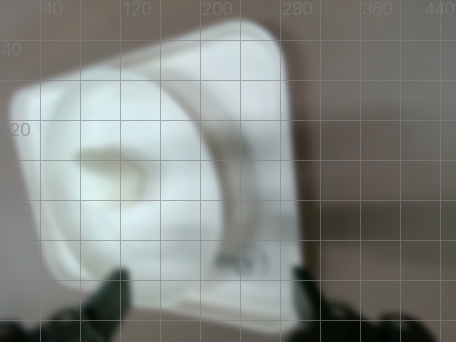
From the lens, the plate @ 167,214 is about 9.4 inches away.
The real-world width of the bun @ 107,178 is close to 2.2 inches.
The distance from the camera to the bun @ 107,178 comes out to 8.2 inches.
